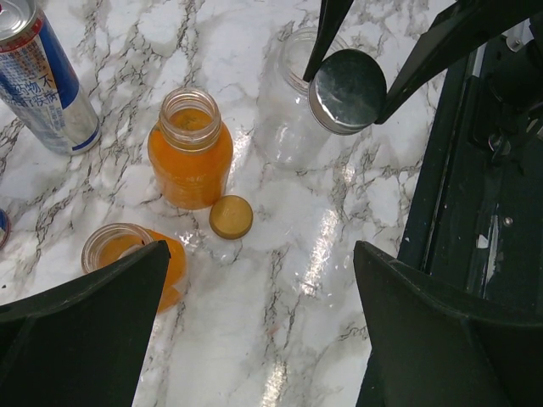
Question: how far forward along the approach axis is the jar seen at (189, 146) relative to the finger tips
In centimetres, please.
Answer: 8.7 centimetres

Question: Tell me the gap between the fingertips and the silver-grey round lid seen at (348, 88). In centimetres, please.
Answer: 12.6 centimetres

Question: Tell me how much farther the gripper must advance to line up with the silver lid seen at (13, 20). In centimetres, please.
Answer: 12.0 centimetres

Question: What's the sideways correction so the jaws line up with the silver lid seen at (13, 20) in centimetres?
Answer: left 14.1 centimetres

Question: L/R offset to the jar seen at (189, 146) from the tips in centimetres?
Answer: left 4.8 centimetres

